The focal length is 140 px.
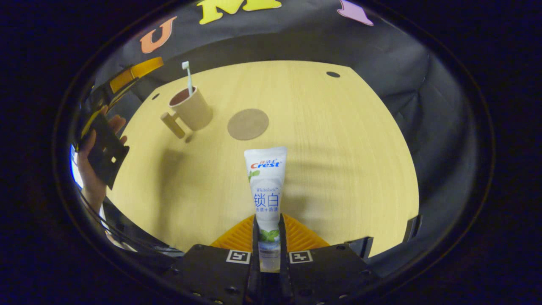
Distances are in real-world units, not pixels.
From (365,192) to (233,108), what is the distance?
0.343 metres

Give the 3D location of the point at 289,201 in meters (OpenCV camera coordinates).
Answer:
(0.027, 0.077, 0.194)

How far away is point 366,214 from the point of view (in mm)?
167

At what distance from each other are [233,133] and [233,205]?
0.510 feet

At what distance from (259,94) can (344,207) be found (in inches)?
13.41

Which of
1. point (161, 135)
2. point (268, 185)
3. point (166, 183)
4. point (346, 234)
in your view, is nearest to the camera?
point (268, 185)

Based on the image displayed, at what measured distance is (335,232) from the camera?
0.530 feet

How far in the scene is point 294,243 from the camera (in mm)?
81

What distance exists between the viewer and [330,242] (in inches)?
6.09

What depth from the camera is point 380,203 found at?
0.171 m

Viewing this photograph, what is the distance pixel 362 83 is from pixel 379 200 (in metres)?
0.430

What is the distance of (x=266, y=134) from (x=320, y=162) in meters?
0.116

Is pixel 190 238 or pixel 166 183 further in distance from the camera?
pixel 166 183

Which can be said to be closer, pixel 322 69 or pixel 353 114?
pixel 353 114

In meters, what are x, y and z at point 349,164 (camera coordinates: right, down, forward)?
(0.137, 0.018, 0.211)

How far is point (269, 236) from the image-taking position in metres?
0.103

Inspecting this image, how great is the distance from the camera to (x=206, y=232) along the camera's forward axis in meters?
0.175

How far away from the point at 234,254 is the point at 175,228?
0.220m

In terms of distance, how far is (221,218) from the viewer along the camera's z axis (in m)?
0.187

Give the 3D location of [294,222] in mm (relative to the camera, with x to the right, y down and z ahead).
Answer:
(21, 72, 115)

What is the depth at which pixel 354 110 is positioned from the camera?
0.271 meters

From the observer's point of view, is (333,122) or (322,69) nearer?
(333,122)

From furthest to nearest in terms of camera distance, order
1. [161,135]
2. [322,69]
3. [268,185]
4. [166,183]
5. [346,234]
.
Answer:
[322,69]
[161,135]
[166,183]
[346,234]
[268,185]
